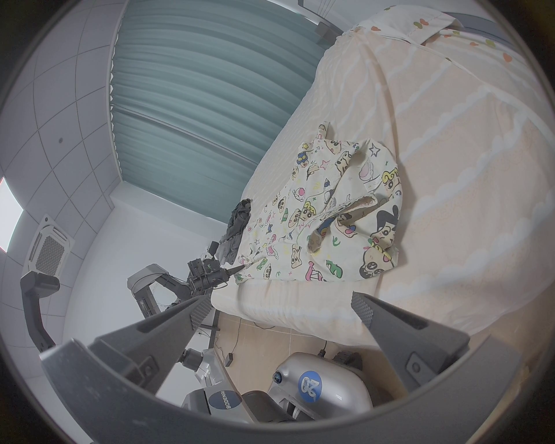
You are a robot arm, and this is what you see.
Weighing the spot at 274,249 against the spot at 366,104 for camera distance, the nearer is the spot at 366,104.
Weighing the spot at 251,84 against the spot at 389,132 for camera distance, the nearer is the spot at 389,132.
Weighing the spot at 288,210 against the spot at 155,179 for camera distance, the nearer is the spot at 288,210.
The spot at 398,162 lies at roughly 16.1 cm from the camera.
